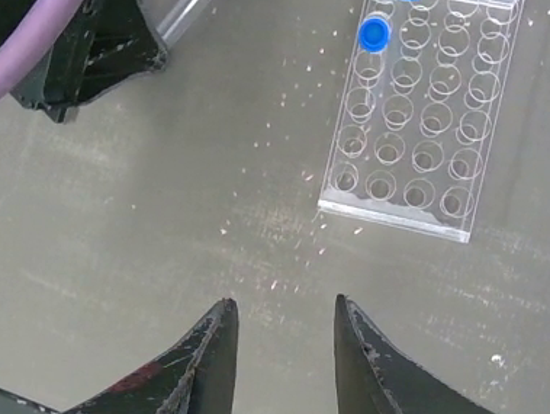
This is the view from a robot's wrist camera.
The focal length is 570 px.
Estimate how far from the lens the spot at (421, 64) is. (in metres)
The camera is separated from the spot at (421, 64) by 0.31 m.

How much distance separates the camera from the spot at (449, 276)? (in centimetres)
From where the picture was taken, the spot at (449, 276) is about 30 cm away.

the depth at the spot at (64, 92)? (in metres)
The z-distance from the camera to the spot at (64, 92) is 0.24 m.

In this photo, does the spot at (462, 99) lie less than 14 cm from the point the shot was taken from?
No

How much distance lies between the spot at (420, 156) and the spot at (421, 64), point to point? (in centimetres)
A string stretched from the spot at (420, 156) to the spot at (421, 64) would measure 5 cm.

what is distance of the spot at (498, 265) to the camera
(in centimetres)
The estimated depth of the spot at (498, 265) from the camera is 30 cm.

